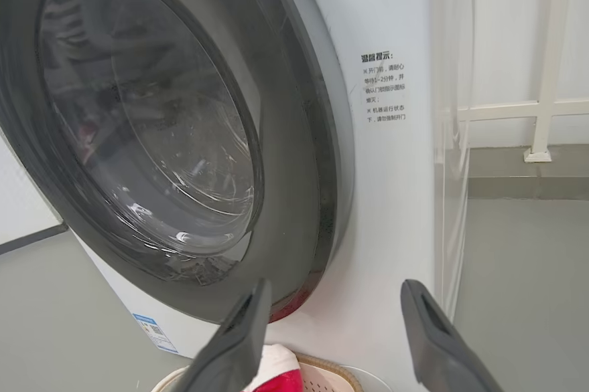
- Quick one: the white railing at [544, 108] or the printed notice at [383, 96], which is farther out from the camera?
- The white railing.
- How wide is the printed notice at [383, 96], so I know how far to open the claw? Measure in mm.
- ~31 millimetres.
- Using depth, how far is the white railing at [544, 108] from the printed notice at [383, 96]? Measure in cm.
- ~95.8 centimetres.
